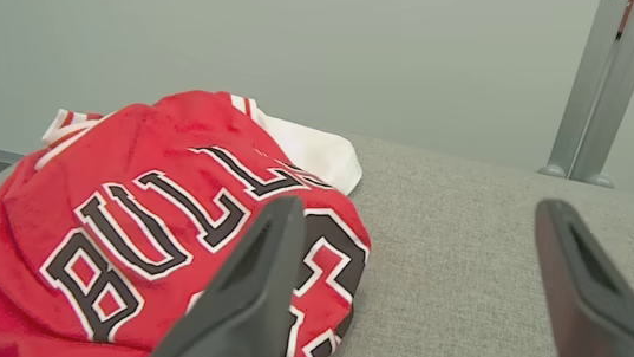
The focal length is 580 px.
Behind the spot at 163,212, at a greater camera distance, sits the spot at 396,12, by 43cm.
The spot at 207,332 lies at a distance from the spot at 163,212 of about 21cm.
Of the spot at 108,132 and the spot at 175,351, the one with the larger depth is the spot at 108,132.
In this photo, of the spot at 187,148 and the spot at 561,250, the more distant one is the spot at 187,148.
The actual distance between the spot at 175,351 and the spot at 187,148 is close to 24cm.
A string stretched from the spot at 561,250 to the spot at 396,12 would measure 66cm.
From the lens, the spot at 207,332 is about 8cm away.
